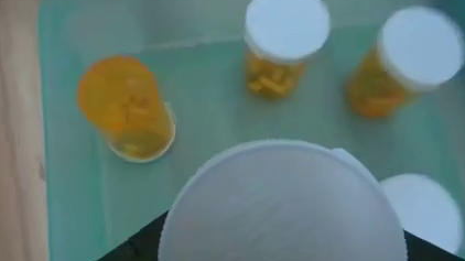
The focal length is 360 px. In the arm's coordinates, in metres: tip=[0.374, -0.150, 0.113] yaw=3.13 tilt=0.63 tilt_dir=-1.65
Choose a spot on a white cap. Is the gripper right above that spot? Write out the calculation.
White cap: at (288, 19)
Where the gripper would land: (262, 209)
Gap right in the image: about 0.026 m
Gap up in the image: about 0.112 m
Image right, in the arm's axes = (cos(yaw), sin(yaw)) = (cos(3.13), sin(3.13)) = (-1.000, 0.012)
Image up, in the arm's axes = (-sin(yaw), cos(yaw)) = (-0.012, -1.000)
Move = gap right * image right + gap up * image up = 0.026 * (-1.000, 0.012) + 0.112 * (-0.012, -1.000) = (-0.027, -0.112) m
New position = tip + move = (0.374, -0.150) + (-0.027, -0.112) = (0.347, -0.262) m
Distance to move = sqrt((-0.027)^2 + (-0.112)^2) = 0.115 m
Lined up (within 0.02 m)? 0.115 >= 0.02, so no
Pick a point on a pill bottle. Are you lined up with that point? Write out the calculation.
Pill bottle: at (415, 58)
Where the gripper would land: (262, 209)
Gap right in the image: about 0.100 m
Gap up in the image: about 0.093 m
Image right, in the arm's axes = (cos(yaw), sin(yaw)) = (cos(3.13), sin(3.13)) = (-1.000, 0.012)
Image up, in the arm's axes = (-sin(yaw), cos(yaw)) = (-0.012, -1.000)
Move = gap right * image right + gap up * image up = 0.100 * (-1.000, 0.012) + 0.093 * (-0.012, -1.000) = (-0.101, -0.092) m
New position = tip + move = (0.374, -0.150) + (-0.101, -0.092) = (0.273, -0.242) m
Distance to move = sqrt((-0.101)^2 + (-0.092)^2) = 0.137 m
Lined up (within 0.02 m)? 0.137 >= 0.02, so no
